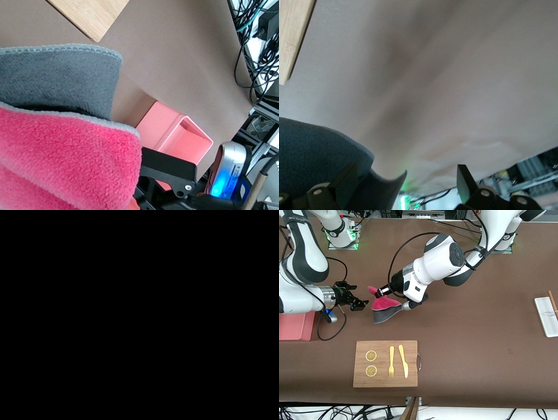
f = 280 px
How far does the pink cloth at <37, 140> lie from the point of view of this shot?
=> 14.5 cm
How far does the spot at pixel <228, 182> lie from the point of view of this shot?
=> 31.7 cm
How far does the spot at pixel <198, 8> lie from the point of view of this shot?
=> 66.7 cm
How far does the spot at pixel <277, 58> lie from the point of view of this shot?
=> 103.1 cm
How far does the spot at pixel <34, 132> lie from the point of view of this shot?
=> 14.7 cm
